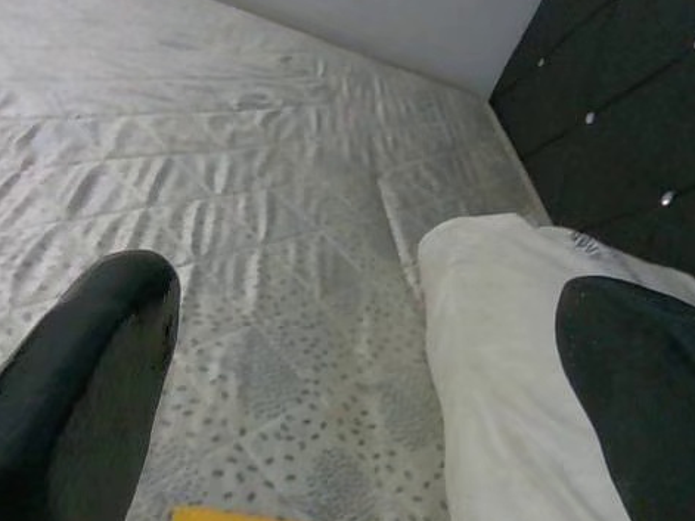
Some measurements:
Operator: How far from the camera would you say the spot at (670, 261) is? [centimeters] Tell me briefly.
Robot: Looking through the camera, the spot at (670, 261) is about 75.7 cm away.
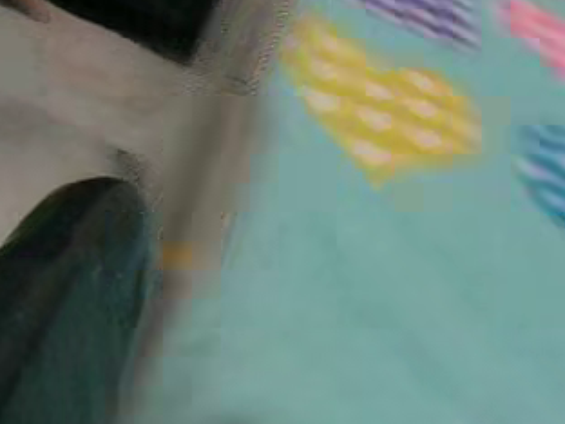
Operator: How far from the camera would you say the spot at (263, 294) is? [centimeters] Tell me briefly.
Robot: Looking through the camera, the spot at (263, 294) is about 28.9 cm away.
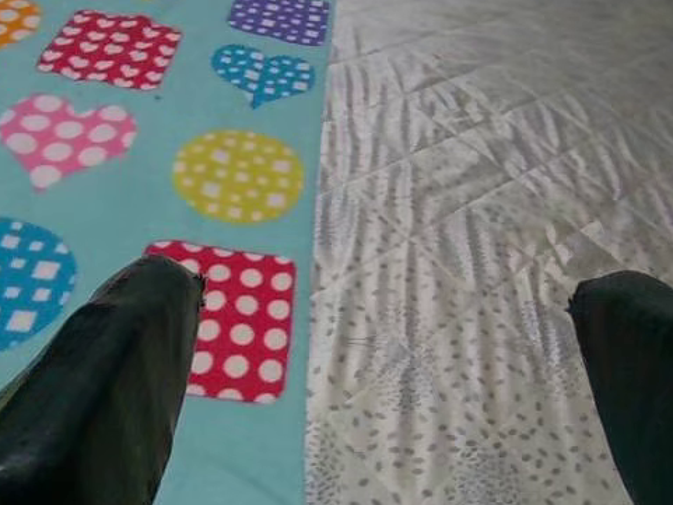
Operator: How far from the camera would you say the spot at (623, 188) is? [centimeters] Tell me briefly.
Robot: Looking through the camera, the spot at (623, 188) is about 71.2 cm away.
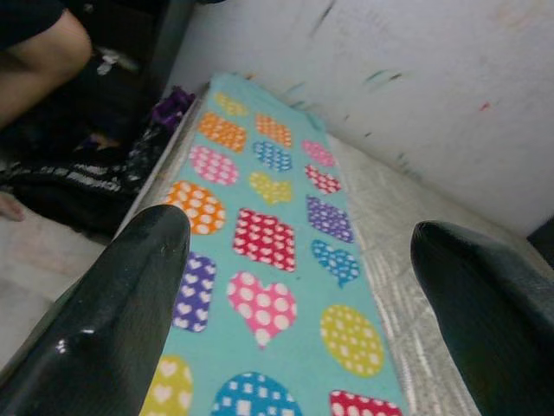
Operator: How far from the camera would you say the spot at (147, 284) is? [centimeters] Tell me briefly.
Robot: Looking through the camera, the spot at (147, 284) is about 7.0 cm away.
